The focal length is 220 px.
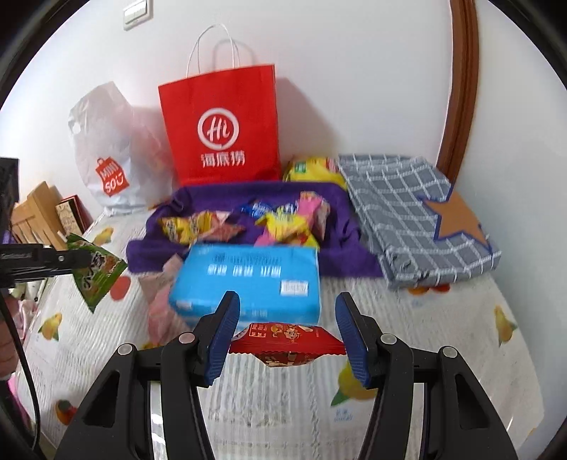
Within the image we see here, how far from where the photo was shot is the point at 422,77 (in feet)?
1.14

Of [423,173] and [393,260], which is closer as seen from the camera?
[393,260]

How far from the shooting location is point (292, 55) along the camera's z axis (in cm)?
34.2

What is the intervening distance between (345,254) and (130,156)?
1.473ft

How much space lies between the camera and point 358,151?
0.50 m

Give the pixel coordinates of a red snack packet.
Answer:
[287, 345]

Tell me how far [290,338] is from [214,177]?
41.3 centimetres

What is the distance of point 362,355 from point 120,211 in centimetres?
58.4

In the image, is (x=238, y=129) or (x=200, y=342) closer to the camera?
(x=200, y=342)

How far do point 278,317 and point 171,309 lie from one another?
119 millimetres

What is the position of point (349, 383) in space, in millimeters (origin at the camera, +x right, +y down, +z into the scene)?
(61, 143, 178)

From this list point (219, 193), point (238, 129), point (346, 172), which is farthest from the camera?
point (219, 193)

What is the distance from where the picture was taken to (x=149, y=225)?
0.32 meters

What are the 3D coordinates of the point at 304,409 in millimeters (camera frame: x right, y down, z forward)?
(15, 157, 158)

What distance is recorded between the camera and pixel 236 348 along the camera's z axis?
3.76 inches

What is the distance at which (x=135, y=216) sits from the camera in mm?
419

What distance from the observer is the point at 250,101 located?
32.3cm

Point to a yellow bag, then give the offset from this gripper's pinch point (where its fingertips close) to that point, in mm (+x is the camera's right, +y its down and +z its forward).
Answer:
(312, 168), offset (51, -193, 325)

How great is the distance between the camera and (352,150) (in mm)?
501
